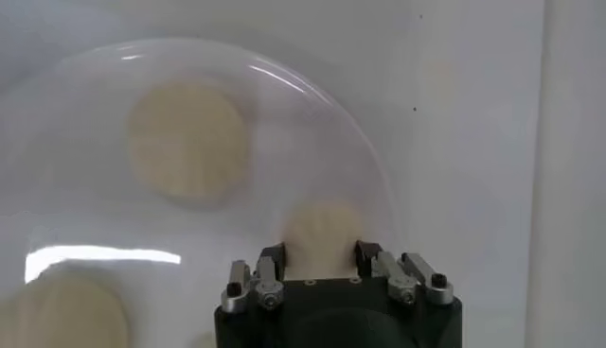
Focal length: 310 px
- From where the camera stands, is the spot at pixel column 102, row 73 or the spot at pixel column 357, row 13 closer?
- The spot at pixel column 102, row 73, it seems.
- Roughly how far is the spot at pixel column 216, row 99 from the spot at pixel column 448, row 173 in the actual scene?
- Roughly 220 millimetres in a straight line.
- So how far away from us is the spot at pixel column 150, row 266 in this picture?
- Maybe 220 millimetres.
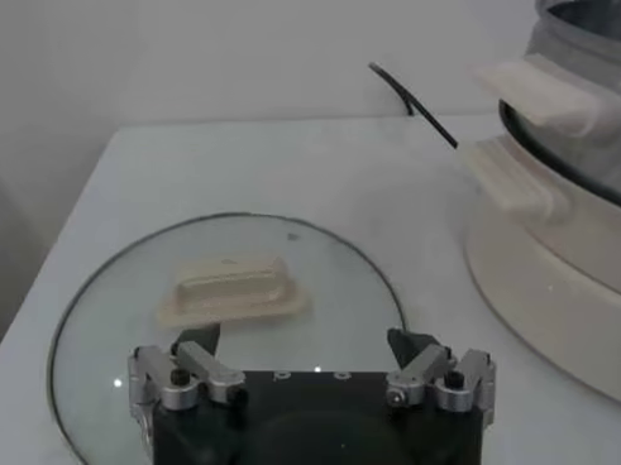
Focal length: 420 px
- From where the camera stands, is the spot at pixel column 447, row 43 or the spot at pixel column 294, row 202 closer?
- The spot at pixel column 294, row 202, it seems.
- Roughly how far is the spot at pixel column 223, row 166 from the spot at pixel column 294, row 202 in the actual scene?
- Roughly 116 millimetres in a straight line.
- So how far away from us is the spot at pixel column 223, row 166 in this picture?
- Maybe 517 millimetres.
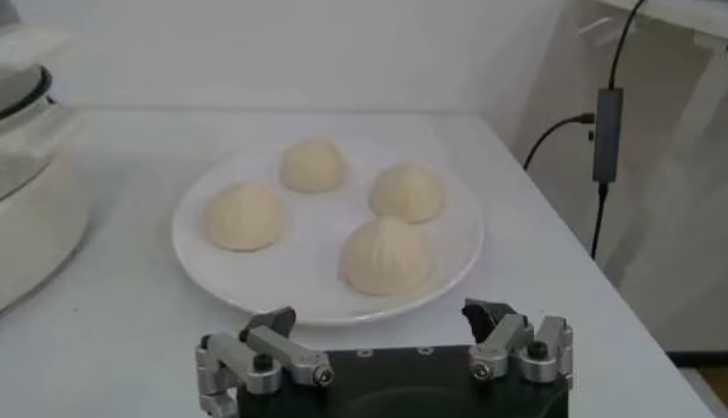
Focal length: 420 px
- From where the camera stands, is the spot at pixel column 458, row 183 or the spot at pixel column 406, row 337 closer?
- The spot at pixel column 406, row 337, it seems.
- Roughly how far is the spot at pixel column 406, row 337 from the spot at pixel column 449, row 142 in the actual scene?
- Roughly 393 millimetres in a straight line.
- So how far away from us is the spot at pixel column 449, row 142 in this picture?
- Maybe 649 millimetres.
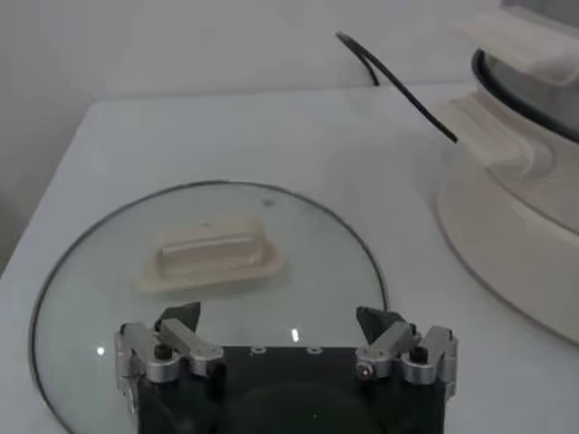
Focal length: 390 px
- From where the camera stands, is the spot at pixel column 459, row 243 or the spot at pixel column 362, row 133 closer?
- The spot at pixel column 459, row 243, it seems.
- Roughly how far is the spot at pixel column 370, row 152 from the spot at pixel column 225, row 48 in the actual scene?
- Roughly 262 millimetres in a straight line.
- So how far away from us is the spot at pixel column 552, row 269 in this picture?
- Maybe 277 millimetres.
